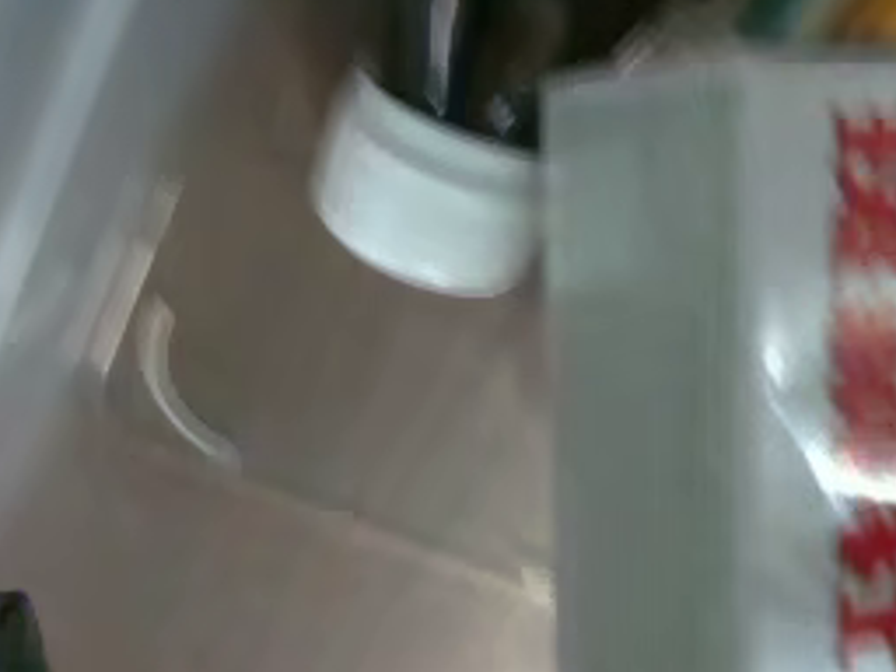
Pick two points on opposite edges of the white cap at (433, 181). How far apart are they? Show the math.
Actual size ≈ 2.1 cm
Opposite edges: (389, 274), (459, 129)
Apparent size = sqrt((459 - 389)^2 + (274 - 129)^2) = 161 px
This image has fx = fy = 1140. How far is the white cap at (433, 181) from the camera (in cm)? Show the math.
Depth = focal length * actual size / apparent size = 1140 * 2.1 / 161 = 14.9 cm
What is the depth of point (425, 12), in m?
0.135
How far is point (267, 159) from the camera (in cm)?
17.5
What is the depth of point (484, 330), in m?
0.190
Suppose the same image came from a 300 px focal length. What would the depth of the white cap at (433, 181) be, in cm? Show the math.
Depth = focal length * actual size / apparent size = 300 * 2.1 / 161 = 3.9 cm
